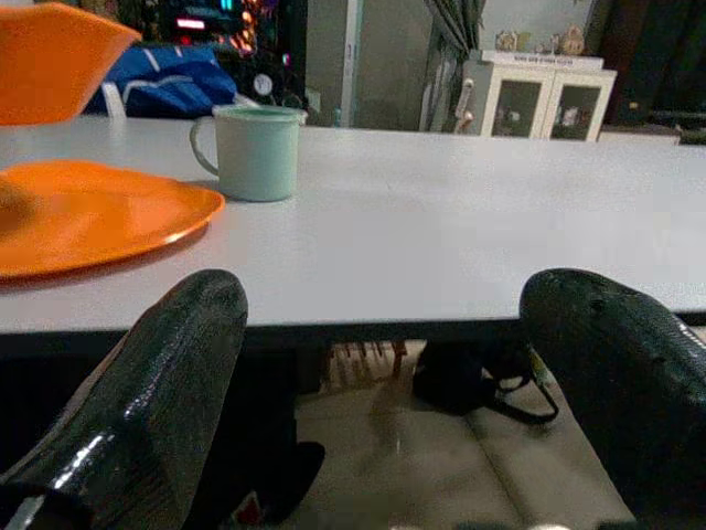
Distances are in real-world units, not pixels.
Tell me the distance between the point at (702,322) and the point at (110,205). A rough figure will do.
46 cm
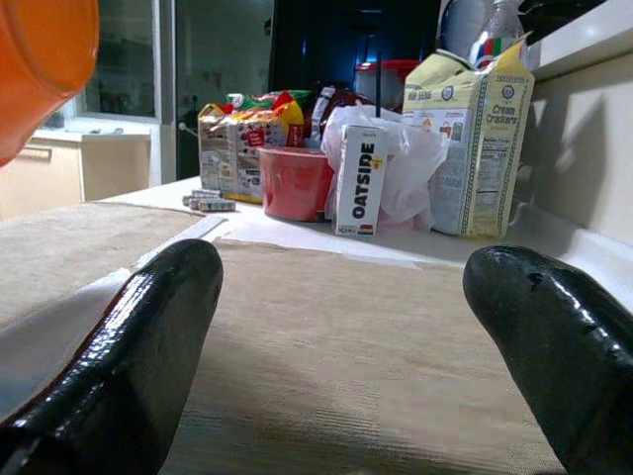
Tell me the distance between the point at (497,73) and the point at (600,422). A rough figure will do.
43 cm
